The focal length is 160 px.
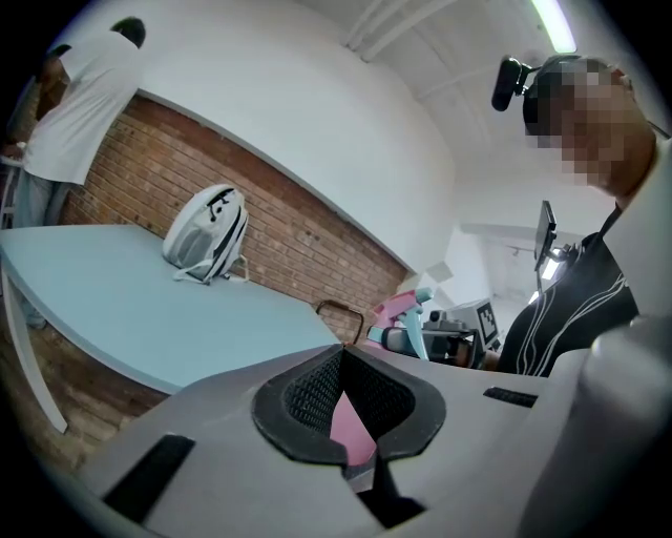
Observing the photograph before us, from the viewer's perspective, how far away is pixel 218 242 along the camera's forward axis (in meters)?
0.524

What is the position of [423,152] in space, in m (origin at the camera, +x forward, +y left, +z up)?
(1.283, -0.856, 1.171)

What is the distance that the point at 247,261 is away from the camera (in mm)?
882

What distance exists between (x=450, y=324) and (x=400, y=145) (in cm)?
152.9

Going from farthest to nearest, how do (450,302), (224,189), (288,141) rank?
1. (450,302)
2. (288,141)
3. (224,189)

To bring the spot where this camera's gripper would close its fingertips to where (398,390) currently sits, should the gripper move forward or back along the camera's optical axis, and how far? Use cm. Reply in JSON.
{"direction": "back", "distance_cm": 5.2}

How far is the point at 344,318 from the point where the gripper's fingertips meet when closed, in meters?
1.293

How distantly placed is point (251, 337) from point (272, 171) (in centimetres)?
92.0

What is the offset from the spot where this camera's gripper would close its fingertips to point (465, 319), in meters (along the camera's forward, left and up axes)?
(0.076, -0.173, -0.021)

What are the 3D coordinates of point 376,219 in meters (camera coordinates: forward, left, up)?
(1.136, -0.278, 0.368)

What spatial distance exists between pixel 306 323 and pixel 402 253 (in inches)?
40.07

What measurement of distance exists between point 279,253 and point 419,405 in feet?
3.380

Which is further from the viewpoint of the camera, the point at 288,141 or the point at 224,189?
the point at 288,141

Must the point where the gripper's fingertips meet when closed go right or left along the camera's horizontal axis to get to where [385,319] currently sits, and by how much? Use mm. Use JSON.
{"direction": "right", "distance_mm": 49}

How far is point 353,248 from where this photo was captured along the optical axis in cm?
125.5

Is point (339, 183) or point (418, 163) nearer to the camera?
point (339, 183)

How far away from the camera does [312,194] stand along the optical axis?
3.281ft

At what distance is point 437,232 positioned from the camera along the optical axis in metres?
1.525

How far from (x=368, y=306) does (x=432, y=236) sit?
3.247 ft

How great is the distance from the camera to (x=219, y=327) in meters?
0.375

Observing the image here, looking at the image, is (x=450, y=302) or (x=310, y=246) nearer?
(x=310, y=246)

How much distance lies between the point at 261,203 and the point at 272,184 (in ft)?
0.442

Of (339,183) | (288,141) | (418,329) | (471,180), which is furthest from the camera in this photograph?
(471,180)

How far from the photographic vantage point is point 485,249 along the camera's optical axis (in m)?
2.740

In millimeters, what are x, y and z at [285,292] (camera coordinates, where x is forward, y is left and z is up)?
(1042, 368, -166)

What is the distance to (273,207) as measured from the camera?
35.44 inches

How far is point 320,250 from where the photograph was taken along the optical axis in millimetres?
1119
